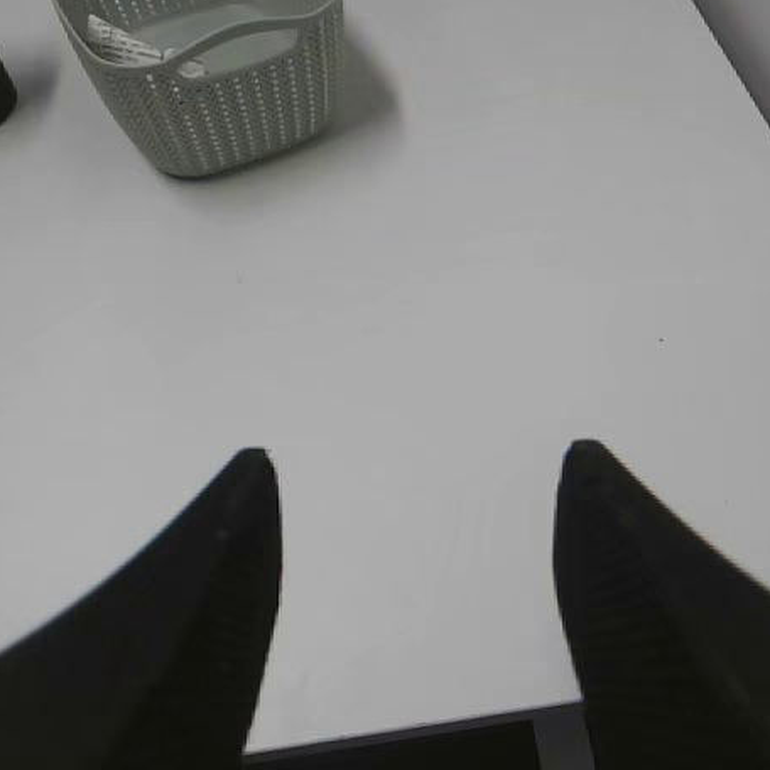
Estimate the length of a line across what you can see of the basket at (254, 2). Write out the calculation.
Physical size ≈ 13.8 cm
Edge pixels: (85, 68), (341, 68)
Apparent size = 341 − 85 = 256 px
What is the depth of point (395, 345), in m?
0.42
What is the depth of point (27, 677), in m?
0.07
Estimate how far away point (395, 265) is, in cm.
45.0
